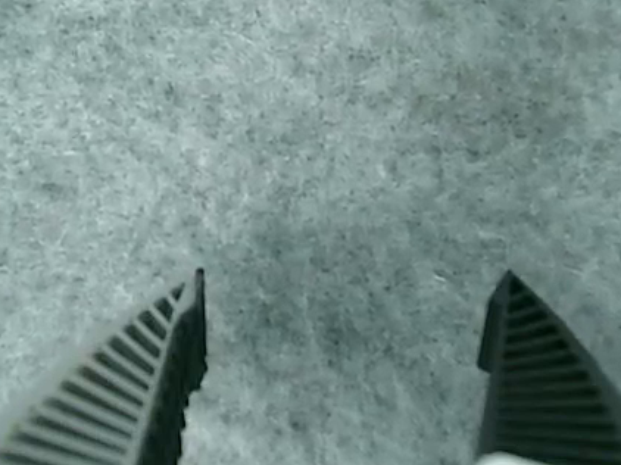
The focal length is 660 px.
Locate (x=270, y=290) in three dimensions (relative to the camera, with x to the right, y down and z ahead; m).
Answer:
(-0.009, 0.013, 0.152)

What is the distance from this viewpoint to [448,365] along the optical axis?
0.513ft

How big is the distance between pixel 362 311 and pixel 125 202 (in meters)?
0.059

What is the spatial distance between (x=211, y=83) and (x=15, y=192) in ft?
0.165

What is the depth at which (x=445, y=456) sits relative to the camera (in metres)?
0.156

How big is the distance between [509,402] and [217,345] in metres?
0.072

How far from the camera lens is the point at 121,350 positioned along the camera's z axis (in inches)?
3.73

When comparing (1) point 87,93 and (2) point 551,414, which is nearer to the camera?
(2) point 551,414

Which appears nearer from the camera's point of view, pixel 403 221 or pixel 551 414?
pixel 551 414

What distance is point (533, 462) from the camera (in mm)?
87

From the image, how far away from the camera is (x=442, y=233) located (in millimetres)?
157

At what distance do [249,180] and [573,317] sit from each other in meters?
0.082

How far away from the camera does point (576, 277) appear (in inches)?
6.30

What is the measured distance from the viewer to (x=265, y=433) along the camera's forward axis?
0.151m

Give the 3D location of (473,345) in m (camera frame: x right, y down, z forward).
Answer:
(0.037, 0.026, 0.157)

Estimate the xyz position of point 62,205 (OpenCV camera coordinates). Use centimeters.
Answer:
(-5.6, -0.6, 14.7)

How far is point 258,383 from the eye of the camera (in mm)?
151

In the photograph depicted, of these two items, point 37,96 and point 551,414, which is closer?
point 551,414

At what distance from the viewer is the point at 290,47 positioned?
0.153 m

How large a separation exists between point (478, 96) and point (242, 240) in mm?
66
